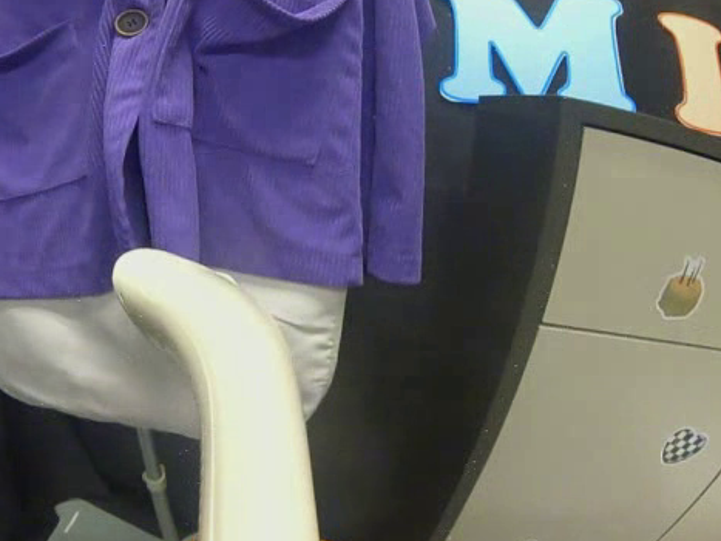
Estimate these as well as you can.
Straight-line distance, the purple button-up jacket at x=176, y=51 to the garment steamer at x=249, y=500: 10.5 inches.
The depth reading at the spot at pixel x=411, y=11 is 11.2 inches.
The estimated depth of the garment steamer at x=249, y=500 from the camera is 4.2 inches.
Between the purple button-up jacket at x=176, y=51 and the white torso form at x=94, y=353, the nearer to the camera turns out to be the purple button-up jacket.
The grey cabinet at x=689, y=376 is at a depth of 12.5 inches.
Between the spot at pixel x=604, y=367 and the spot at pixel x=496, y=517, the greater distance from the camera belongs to the spot at pixel x=496, y=517.
